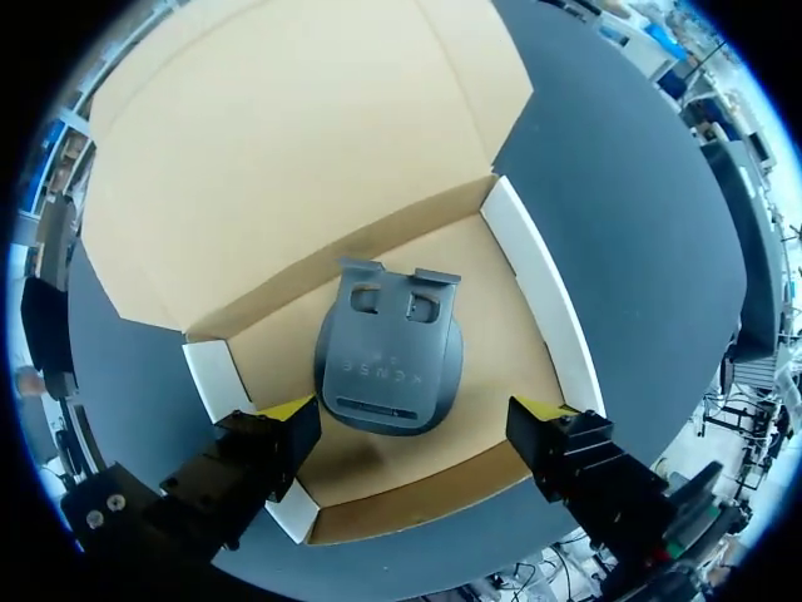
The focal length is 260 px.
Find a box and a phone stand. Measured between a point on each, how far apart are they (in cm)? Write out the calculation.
Box: at (534, 282), depth: about 13.6 cm
Phone stand: at (390, 363), depth: about 13.2 cm
Offset in the image plane: about 9.0 cm
Depth offset = 13.6 - 13.2 = 0.4 cm
Distance = sqrt(offset in the image plane^2 + depth offset^2) = sqrt(9.0^2 + 0.4^2) = 9.0 cm
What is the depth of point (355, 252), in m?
0.138
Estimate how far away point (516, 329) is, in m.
0.152
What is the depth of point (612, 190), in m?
0.158
